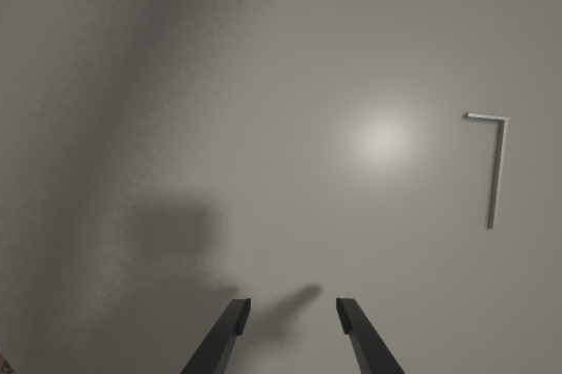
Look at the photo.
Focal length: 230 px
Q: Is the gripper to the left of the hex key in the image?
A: Yep.
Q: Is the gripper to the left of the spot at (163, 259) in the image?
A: Nope.
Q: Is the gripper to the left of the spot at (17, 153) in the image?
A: Nope.
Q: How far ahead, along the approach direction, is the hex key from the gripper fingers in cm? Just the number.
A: 2.8
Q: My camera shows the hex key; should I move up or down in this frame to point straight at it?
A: up
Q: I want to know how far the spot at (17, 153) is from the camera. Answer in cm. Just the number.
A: 14.1
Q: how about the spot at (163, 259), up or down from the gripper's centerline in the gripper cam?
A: up
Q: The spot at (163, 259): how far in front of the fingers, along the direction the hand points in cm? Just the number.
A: 3.1
